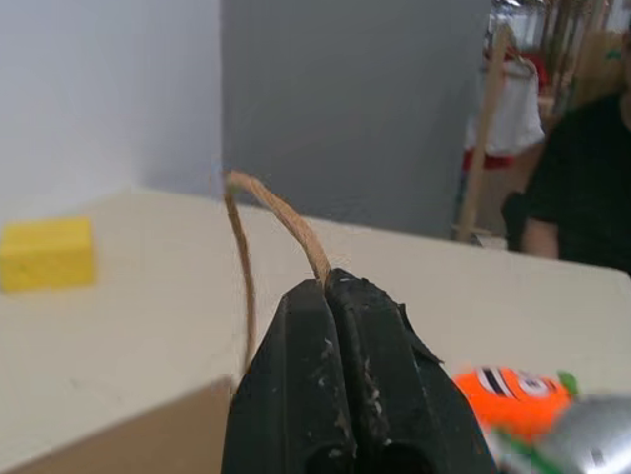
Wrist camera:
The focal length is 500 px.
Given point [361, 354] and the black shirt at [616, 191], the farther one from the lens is the black shirt at [616, 191].
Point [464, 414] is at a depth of 0.063 m.
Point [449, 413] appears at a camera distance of 0.062 m.
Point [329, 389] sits 0.062 m from the camera.
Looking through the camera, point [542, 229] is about 0.999 m away.
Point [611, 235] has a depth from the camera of 0.953 m.
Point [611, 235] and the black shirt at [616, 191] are 0.082 m apart.
